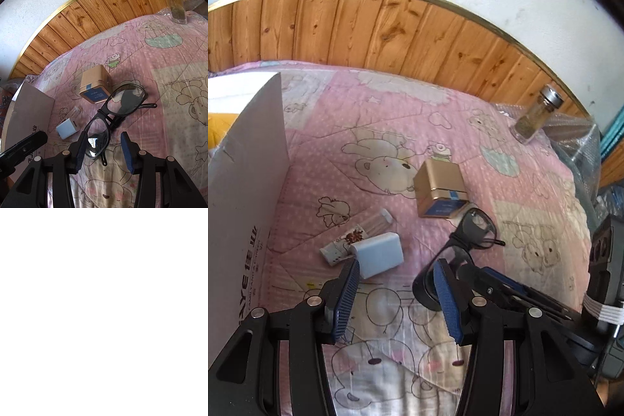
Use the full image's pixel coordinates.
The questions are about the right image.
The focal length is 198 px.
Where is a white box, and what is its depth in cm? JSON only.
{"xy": [230, 224], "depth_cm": 8.8}
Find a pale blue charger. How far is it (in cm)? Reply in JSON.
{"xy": [377, 254], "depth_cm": 17.0}
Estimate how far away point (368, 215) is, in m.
0.211
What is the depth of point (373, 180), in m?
0.233
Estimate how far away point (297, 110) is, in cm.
25.6
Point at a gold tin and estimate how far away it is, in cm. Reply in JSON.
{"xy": [441, 188], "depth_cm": 19.7}
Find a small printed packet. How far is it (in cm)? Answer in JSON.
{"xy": [342, 246], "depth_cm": 17.7}
